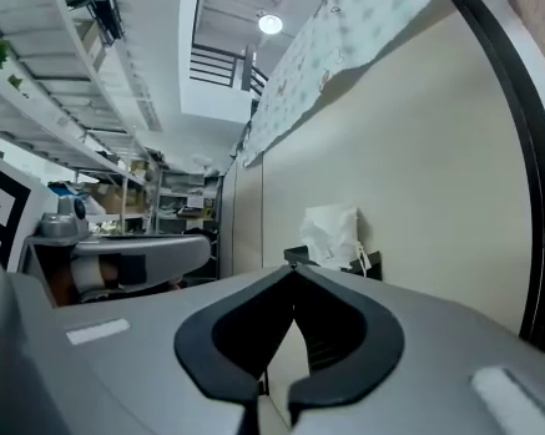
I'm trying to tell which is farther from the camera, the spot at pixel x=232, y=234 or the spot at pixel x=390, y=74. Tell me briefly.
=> The spot at pixel x=232, y=234.
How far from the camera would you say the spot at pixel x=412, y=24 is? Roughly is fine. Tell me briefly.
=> 158 mm, roughly.
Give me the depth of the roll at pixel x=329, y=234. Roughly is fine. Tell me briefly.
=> 306 mm or so.
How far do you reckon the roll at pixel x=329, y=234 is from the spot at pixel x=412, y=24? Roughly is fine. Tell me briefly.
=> 403 mm or so.
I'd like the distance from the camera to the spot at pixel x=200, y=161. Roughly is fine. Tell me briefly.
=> Around 3523 mm.
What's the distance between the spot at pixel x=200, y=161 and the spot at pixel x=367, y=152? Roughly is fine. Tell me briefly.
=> Estimated: 3729 mm.
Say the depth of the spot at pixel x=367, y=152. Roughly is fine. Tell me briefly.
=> Roughly 308 mm.
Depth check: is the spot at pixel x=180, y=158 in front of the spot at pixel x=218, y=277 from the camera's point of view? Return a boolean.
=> false
